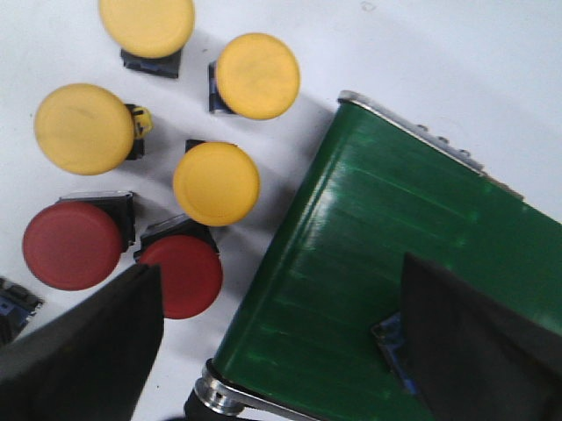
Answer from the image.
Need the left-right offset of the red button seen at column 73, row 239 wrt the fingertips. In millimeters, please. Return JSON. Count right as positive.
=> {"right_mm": -86}
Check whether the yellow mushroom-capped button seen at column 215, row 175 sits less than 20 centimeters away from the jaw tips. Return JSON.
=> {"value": true}
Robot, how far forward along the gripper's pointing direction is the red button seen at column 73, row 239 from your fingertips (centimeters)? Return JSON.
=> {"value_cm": 6.8}
